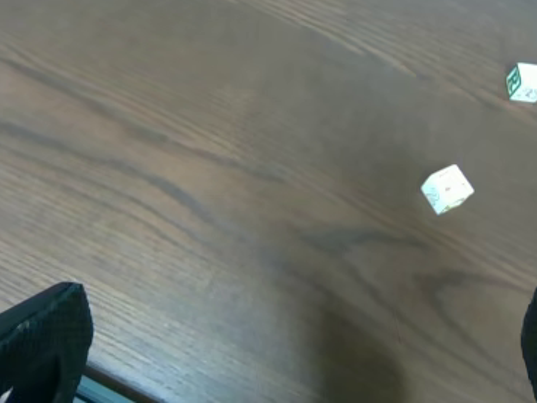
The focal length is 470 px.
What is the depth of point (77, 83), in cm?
46.8
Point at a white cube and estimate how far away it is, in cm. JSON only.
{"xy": [447, 189], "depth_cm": 42.5}
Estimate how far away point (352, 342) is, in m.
0.376
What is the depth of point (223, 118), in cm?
46.7
